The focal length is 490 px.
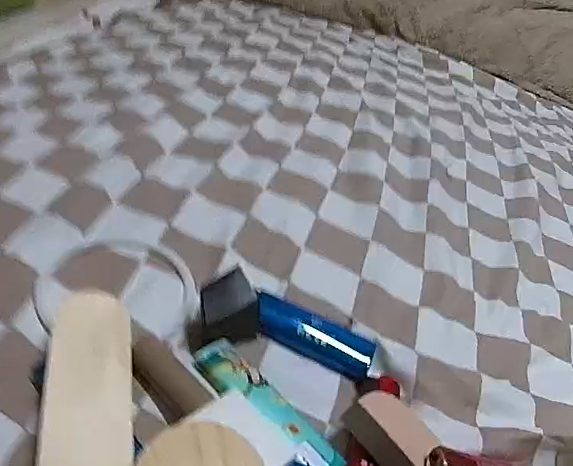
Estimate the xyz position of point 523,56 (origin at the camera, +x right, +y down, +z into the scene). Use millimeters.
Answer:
(418, -332, 748)

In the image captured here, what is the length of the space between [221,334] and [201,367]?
0.02 meters

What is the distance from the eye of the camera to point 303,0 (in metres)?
0.76

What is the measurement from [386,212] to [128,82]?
26.7 centimetres

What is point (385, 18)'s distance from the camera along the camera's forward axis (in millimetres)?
766

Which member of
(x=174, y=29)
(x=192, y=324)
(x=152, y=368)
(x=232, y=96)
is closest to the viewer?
(x=152, y=368)

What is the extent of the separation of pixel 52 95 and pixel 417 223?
0.33m

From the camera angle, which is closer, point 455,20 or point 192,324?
point 192,324

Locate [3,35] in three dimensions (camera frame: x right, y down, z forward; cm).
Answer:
(-30.9, -25.9, 47.8)

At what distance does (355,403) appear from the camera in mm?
190

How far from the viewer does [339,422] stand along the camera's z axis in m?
0.21

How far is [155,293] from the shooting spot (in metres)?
0.24

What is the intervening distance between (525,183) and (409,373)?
0.30m

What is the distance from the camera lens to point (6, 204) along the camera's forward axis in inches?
10.64

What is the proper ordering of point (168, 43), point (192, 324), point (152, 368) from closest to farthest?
point (152, 368) → point (192, 324) → point (168, 43)

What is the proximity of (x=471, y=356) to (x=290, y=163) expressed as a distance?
0.20 meters

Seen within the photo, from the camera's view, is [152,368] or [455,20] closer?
[152,368]

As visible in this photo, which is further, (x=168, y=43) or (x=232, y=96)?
(x=168, y=43)

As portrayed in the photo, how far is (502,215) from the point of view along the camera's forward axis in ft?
1.30

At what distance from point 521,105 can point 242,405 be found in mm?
653

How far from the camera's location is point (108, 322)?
192 mm

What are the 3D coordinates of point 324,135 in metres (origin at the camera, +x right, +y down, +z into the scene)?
(0.036, -0.087, 0.429)

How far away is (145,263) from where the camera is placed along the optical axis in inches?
10.09
